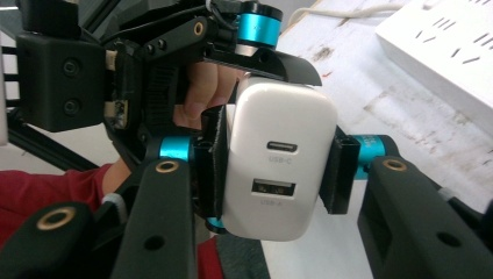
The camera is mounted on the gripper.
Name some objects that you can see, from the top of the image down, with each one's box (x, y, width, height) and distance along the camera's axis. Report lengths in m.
white power strip: [377, 0, 116, 135], 0.171 m
white cable: [102, 193, 26, 30], 0.080 m

